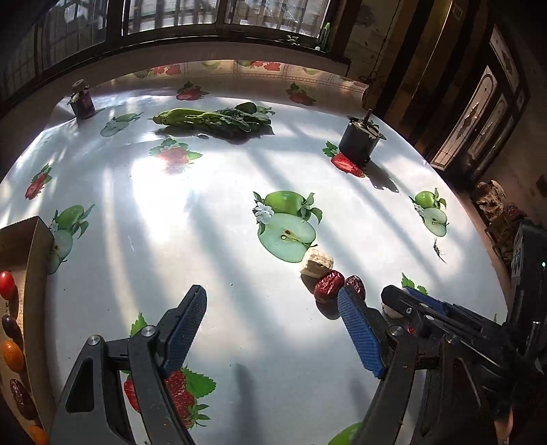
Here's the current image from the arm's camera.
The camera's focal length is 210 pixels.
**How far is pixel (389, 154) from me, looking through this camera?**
About 36.2 centimeters from the camera.

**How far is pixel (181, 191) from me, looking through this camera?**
About 21.0 centimeters from the camera.

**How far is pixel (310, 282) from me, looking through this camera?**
About 18.0 centimeters from the camera.

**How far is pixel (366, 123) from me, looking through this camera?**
About 30.3 centimeters from the camera.

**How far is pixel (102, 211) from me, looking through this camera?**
About 17.4 centimeters from the camera.

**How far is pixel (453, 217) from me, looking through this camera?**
About 25.9 centimeters from the camera.

